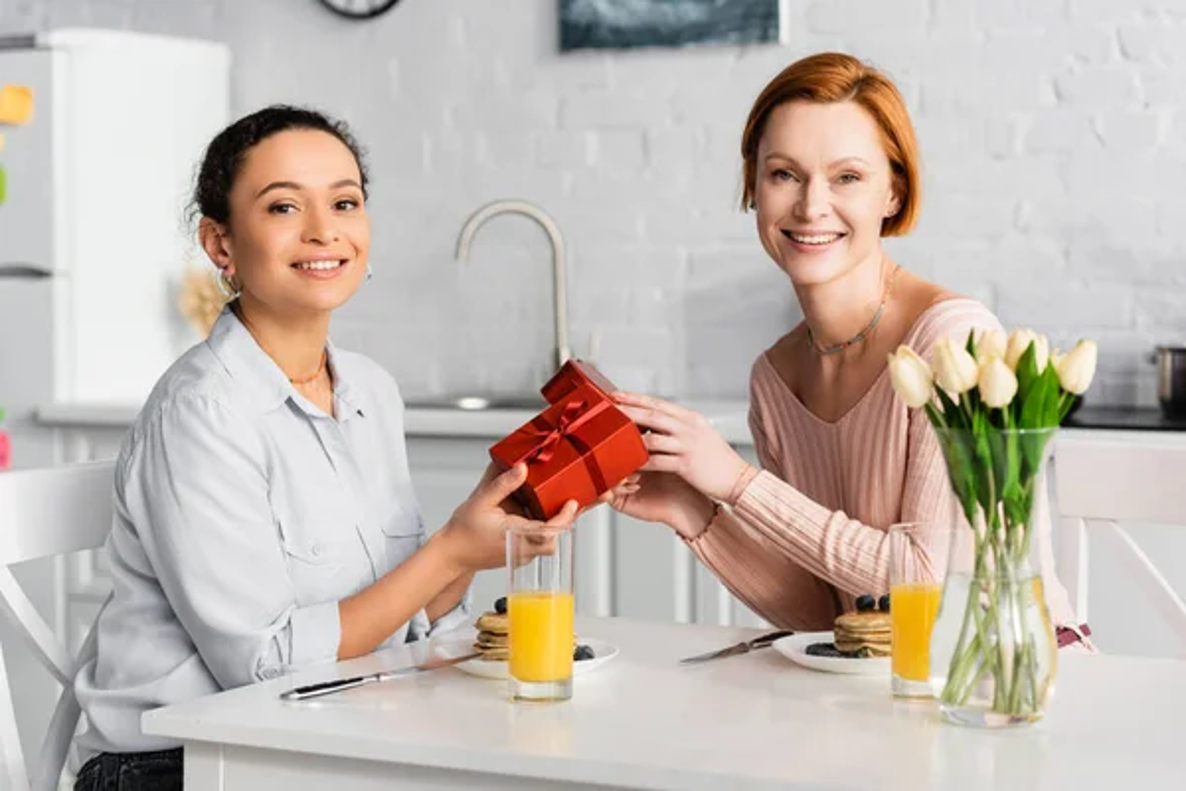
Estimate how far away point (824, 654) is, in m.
2.34
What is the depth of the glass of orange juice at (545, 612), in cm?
224.3
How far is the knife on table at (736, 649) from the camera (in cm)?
245.8
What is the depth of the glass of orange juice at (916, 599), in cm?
223.2
